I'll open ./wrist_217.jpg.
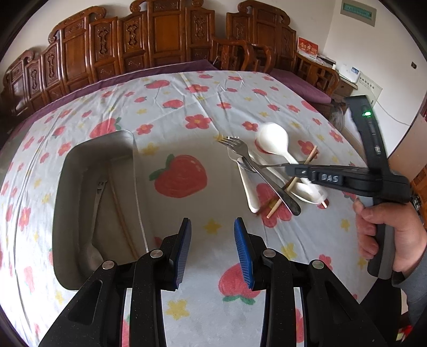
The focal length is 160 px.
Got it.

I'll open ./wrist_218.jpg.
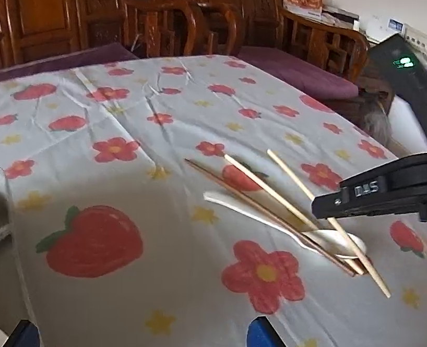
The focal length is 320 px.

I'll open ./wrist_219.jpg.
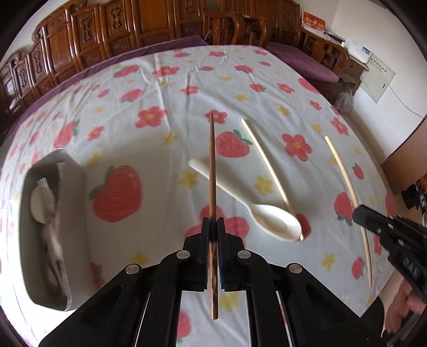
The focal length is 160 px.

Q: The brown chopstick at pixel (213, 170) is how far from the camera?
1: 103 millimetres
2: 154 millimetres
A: 2
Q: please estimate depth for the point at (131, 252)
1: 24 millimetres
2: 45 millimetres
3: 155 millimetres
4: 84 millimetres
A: 3
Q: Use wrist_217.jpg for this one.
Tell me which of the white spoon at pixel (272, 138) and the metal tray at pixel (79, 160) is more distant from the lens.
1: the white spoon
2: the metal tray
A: 1
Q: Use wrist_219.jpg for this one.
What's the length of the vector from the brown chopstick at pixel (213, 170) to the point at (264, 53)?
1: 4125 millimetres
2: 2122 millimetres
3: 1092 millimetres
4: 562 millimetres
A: 4
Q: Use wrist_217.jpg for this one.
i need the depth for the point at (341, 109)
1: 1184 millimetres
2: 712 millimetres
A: 1
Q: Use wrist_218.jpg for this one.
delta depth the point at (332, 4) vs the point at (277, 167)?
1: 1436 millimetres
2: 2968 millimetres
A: 1
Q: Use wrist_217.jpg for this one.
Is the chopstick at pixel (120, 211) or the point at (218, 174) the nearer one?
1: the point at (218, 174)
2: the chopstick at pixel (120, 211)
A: 2
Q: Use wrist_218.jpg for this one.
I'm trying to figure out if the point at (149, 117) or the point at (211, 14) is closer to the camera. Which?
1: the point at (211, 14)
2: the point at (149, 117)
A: 2
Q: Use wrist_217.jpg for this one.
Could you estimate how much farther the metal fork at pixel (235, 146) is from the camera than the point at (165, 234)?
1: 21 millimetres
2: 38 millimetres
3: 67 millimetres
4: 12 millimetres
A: 3
